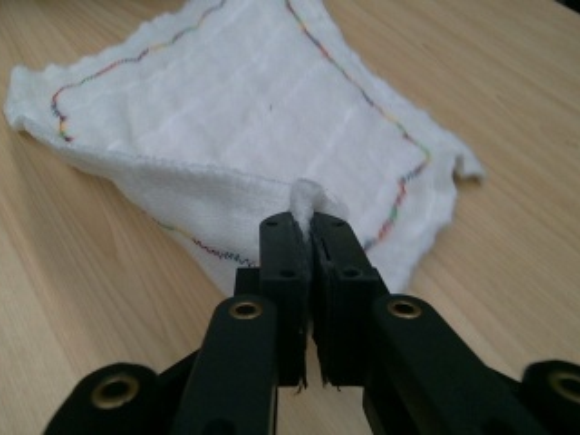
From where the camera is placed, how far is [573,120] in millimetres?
307

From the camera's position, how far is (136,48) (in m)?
0.281

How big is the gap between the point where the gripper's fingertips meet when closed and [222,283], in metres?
0.089

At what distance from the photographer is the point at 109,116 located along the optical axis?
24.2 centimetres

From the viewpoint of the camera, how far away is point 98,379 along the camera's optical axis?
56mm

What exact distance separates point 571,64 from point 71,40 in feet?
1.347

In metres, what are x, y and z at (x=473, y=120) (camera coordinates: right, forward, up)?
(0.133, 0.292, 0.070)

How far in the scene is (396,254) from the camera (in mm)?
219

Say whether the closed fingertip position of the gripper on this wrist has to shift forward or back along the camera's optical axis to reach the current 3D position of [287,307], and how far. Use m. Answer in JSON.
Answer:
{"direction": "back", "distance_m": 0.033}

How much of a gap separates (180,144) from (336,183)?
9.7cm

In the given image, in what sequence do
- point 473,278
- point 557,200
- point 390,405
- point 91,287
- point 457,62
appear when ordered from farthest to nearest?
point 457,62, point 557,200, point 473,278, point 91,287, point 390,405

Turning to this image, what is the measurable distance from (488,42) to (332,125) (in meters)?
0.196

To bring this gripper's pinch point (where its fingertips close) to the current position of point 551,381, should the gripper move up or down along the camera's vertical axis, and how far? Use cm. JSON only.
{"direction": "down", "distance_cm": 1.7}

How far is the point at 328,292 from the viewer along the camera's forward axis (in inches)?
3.17

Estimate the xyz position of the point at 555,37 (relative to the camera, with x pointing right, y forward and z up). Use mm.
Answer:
(244, 373, 166)

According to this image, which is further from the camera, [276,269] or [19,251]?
[19,251]

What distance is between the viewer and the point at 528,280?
223 mm

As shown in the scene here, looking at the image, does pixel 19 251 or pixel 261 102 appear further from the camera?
pixel 261 102

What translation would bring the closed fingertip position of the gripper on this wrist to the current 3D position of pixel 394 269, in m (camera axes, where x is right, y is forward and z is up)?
(0.052, 0.100, -0.021)

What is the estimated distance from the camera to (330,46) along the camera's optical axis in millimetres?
304

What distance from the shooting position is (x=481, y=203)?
0.249 m

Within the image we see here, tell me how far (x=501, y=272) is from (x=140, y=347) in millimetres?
192

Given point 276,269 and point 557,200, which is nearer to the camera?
point 276,269

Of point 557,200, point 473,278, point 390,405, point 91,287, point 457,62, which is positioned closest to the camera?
point 390,405

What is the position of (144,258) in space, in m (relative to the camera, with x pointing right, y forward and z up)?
(-0.075, 0.198, -0.021)

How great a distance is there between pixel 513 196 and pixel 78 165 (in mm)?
261

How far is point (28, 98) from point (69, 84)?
0.091 feet
